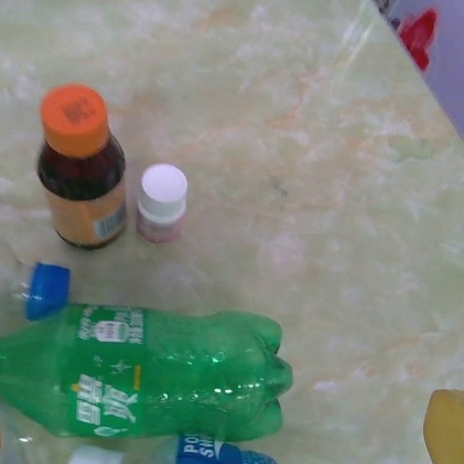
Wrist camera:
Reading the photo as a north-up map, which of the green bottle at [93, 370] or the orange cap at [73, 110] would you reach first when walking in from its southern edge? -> the green bottle
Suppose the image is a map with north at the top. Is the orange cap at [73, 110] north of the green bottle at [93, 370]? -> yes
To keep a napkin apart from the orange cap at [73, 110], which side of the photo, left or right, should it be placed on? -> right
